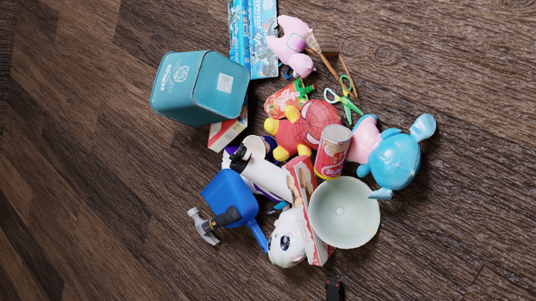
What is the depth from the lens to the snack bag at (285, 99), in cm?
103.5
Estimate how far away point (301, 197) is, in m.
0.924
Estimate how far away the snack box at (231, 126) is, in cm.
112.8
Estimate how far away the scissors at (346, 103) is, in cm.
95.3
